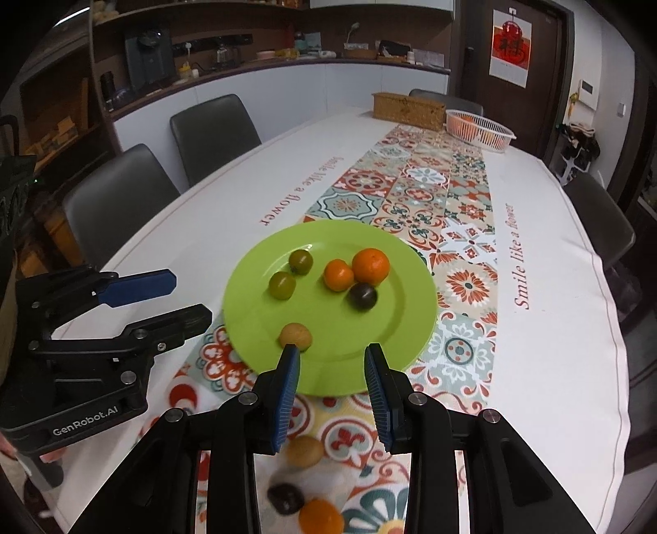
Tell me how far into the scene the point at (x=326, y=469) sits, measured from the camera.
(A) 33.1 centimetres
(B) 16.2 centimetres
B
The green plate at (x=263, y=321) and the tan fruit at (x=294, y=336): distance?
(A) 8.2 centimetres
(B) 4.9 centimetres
B
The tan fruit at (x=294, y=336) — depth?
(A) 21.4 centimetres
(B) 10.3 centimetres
A
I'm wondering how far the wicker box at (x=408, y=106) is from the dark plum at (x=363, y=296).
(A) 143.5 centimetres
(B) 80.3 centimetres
B
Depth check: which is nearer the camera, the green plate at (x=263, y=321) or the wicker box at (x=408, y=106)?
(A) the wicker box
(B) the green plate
B
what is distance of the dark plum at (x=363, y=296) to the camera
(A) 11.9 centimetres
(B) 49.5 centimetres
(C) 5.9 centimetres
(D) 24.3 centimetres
D
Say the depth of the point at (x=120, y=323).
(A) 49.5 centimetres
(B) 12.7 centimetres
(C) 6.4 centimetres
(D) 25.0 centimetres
D
